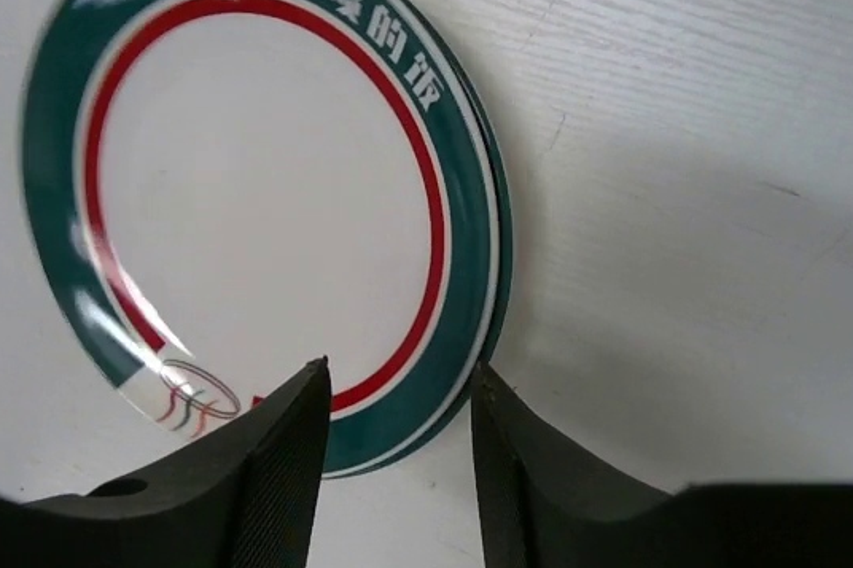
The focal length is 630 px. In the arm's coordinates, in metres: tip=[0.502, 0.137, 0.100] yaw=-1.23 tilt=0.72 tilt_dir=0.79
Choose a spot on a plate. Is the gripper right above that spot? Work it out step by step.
Plate: pixel (263, 182)
Where the gripper would land: (468, 318)
Error right in the image: about -0.082 m
Error up in the image: about 0.040 m
Image right, in the arm's axes = (cos(yaw), sin(yaw)) = (cos(-1.23), sin(-1.23)) = (0.334, -0.942)
Image up, in the arm's axes = (-sin(yaw), cos(yaw)) = (0.942, 0.334)
Move = error right * image right + error up * image up = -0.082 * (0.334, -0.942) + 0.040 * (0.942, 0.334) = (0.010, 0.091) m
Goal = tip + move = (0.502, 0.137) + (0.010, 0.091) = (0.512, 0.228) m
Length of the move = sqrt(0.010^2 + 0.091^2) = 0.092 m
Lined up (within 0.02 m)? 0.092 >= 0.02, so no
